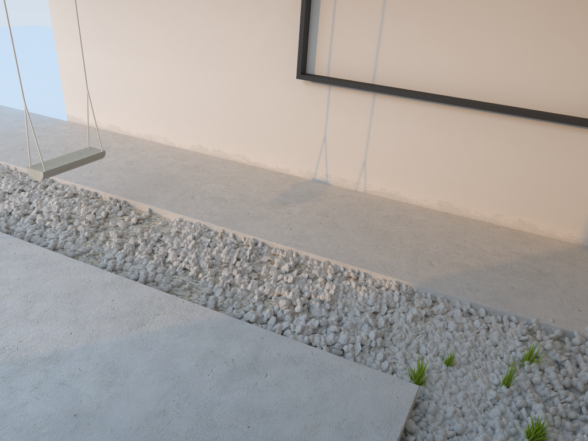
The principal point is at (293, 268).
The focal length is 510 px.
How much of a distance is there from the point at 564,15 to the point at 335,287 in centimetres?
197

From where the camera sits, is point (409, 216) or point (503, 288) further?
point (409, 216)

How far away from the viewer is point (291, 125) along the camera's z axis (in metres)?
3.86

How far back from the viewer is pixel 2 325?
2132mm

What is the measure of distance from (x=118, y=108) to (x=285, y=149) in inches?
66.4

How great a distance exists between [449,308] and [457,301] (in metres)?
0.06

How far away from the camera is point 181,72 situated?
13.4 ft

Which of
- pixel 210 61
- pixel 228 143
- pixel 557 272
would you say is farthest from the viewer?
pixel 228 143

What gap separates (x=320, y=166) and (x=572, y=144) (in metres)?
1.70

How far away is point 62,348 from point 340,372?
112cm

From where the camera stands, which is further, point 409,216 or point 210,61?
point 210,61

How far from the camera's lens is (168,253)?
115 inches

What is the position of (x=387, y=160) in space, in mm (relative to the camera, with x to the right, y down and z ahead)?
(674, -775, 3639)

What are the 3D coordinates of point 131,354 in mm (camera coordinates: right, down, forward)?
(-654, 344, 2036)

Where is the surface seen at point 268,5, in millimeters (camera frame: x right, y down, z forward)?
(-178, -1832, 3531)

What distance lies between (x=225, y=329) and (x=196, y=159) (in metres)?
2.37

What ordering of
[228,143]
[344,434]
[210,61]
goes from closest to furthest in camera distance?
1. [344,434]
2. [210,61]
3. [228,143]

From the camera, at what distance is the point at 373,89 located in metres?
3.36

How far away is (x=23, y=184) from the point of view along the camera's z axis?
363 cm

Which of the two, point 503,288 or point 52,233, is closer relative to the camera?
point 503,288

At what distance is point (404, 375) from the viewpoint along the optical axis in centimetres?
216

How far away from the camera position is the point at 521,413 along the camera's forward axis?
201 cm

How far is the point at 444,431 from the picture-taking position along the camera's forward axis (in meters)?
1.88
